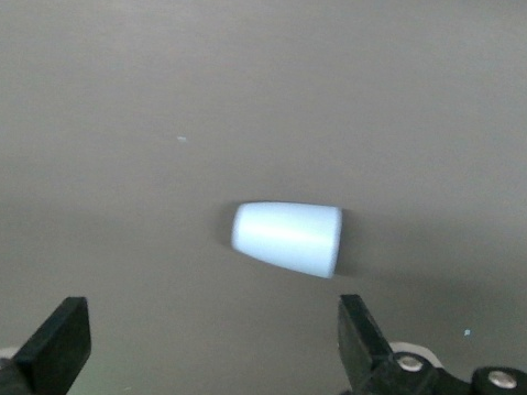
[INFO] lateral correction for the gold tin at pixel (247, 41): Not found.
